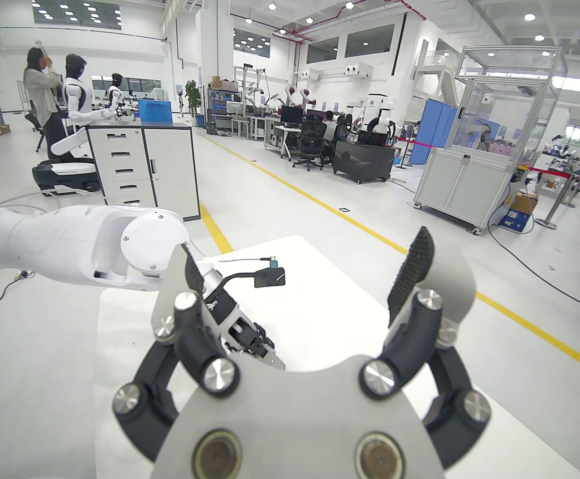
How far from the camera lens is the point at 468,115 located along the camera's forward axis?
2399 mm

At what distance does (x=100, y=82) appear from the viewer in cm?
574.9

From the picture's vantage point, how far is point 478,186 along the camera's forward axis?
241.1cm

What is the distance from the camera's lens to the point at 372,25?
19.774 feet

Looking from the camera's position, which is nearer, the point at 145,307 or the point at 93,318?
the point at 145,307

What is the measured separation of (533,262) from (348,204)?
2066mm

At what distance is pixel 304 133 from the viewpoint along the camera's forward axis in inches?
166.28

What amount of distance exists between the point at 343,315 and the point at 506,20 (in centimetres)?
760.4

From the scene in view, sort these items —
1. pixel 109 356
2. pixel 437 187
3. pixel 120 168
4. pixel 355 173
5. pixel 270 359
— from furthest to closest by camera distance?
pixel 355 173 > pixel 437 187 > pixel 120 168 > pixel 109 356 > pixel 270 359

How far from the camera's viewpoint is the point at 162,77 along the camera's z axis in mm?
6534

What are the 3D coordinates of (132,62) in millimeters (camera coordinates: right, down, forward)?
(-4950, -5058, 5965)

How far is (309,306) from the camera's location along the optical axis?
21.09 inches

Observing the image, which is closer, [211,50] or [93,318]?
[93,318]

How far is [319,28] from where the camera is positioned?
6.73m

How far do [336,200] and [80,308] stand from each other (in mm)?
2829

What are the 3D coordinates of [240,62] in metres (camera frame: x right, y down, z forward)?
(-1.735, -5.284, 6.577)

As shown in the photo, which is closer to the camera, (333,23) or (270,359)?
(270,359)

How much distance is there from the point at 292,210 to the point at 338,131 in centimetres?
250.9

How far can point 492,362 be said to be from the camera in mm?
1128

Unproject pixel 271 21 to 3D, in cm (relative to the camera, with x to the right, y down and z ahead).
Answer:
(-77.0, -663.2, 647.7)

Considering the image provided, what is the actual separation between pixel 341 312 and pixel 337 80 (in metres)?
8.39

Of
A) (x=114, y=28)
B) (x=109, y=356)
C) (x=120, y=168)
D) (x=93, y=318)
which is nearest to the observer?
(x=109, y=356)

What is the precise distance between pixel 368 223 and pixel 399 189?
5.654 ft
